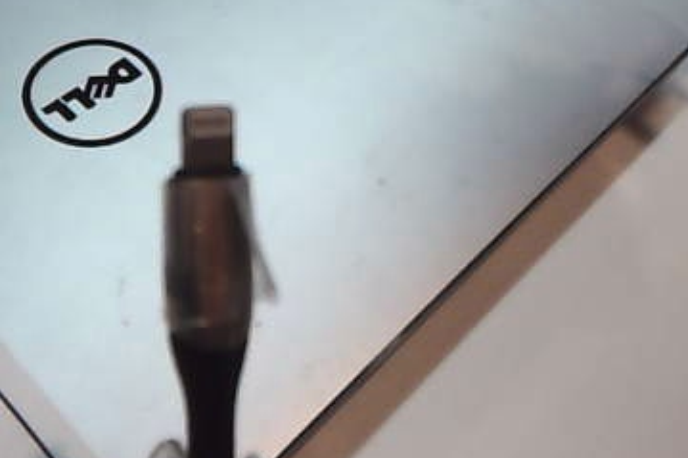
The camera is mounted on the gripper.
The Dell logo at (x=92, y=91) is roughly 0.039m across.
